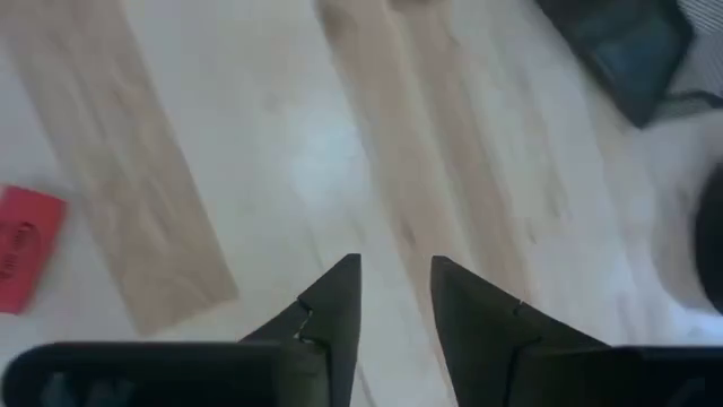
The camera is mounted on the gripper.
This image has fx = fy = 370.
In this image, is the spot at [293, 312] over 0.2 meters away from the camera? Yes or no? no
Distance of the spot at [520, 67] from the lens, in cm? Around 23.8 centimeters.
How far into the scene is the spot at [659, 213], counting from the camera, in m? That's 0.288 meters.
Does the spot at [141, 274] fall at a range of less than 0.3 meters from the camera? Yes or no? yes
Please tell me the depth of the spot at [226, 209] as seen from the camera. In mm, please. Roughly 177 millimeters.
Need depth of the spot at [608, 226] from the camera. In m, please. Maybe 0.268 meters.
